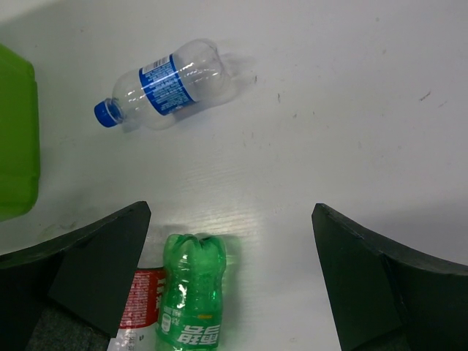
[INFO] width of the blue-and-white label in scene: 4.1 cm.
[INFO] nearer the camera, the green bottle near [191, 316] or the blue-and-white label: The green bottle.
